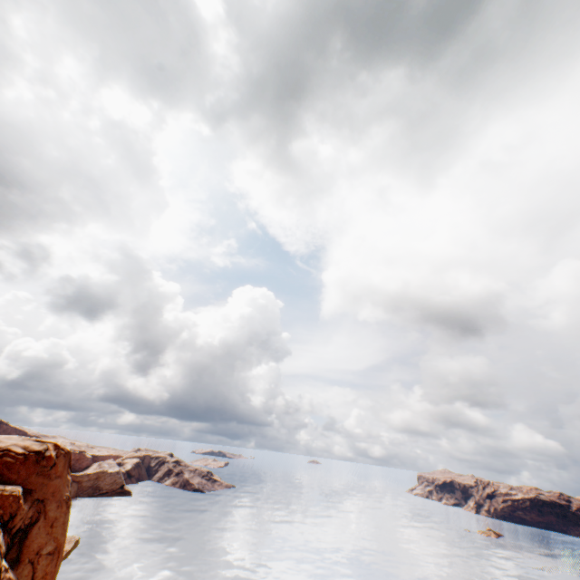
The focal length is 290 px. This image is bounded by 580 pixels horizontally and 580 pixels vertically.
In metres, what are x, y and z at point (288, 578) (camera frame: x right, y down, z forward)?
(-0.26, 54.56, 54.81)

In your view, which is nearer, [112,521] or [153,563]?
[153,563]

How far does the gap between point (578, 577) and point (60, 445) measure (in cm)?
12219

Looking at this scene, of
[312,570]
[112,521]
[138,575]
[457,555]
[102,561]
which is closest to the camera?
[138,575]

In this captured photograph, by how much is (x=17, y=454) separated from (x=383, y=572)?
72.8m

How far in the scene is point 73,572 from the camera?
48125mm

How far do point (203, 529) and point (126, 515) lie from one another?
22550mm

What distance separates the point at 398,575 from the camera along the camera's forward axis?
203 feet

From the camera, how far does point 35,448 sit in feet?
127

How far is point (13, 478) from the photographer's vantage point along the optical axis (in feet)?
113

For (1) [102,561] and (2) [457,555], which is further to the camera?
(2) [457,555]

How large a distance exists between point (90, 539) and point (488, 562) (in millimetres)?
97783

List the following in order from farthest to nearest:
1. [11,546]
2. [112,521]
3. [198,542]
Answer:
[112,521] → [198,542] → [11,546]

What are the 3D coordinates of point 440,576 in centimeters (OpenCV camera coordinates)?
(3330, 6330, 6400)

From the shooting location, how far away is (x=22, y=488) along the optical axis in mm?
33719

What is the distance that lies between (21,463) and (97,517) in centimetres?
5598

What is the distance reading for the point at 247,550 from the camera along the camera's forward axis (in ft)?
214

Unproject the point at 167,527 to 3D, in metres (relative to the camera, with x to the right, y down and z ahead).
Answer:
(-31.10, 60.24, 73.44)

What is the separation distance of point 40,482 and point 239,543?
5207 centimetres

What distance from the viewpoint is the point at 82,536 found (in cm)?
6244

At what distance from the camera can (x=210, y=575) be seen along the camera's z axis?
172ft

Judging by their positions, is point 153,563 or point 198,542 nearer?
point 153,563

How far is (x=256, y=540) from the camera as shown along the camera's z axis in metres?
72.1
